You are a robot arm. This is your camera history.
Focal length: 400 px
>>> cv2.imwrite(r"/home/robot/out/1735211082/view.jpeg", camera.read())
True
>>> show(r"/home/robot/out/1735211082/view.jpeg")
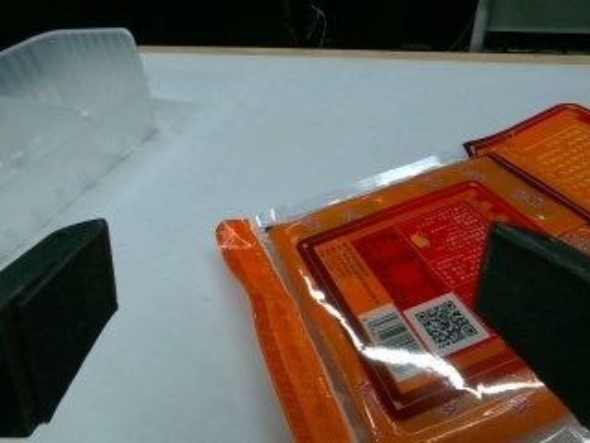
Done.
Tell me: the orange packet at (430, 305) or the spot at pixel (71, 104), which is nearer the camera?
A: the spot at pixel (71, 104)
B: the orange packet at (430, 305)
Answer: B
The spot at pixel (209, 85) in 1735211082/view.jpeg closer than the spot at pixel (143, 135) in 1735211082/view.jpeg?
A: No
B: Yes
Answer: A
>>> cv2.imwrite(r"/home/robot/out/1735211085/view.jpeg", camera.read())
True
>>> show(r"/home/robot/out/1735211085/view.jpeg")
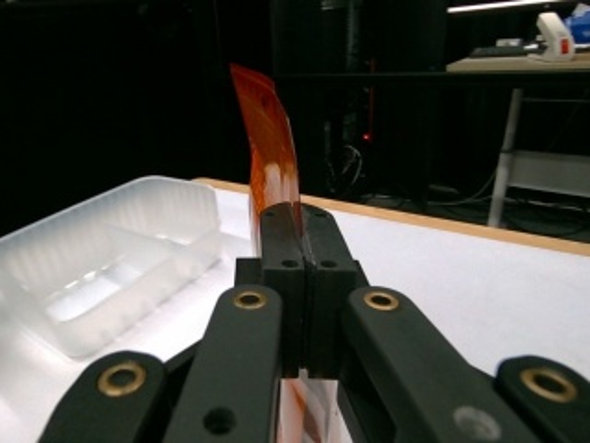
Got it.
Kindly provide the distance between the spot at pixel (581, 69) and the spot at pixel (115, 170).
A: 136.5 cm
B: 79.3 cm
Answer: A
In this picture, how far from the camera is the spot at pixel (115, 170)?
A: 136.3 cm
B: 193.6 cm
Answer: A
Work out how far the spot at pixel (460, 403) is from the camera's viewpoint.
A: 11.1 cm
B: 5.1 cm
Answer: B
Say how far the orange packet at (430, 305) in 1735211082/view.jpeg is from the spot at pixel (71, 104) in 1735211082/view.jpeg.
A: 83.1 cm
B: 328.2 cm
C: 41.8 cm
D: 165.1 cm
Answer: C
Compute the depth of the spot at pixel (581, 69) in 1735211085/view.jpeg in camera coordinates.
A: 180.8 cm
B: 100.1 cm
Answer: B
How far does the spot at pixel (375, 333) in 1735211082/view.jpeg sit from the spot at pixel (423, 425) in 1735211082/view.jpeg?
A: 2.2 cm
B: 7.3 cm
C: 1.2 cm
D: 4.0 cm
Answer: D
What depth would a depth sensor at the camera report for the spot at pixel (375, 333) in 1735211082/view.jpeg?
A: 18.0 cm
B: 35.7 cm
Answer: A
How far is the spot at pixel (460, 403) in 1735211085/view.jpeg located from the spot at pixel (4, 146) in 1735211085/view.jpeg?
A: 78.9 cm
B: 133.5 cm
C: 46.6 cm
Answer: B
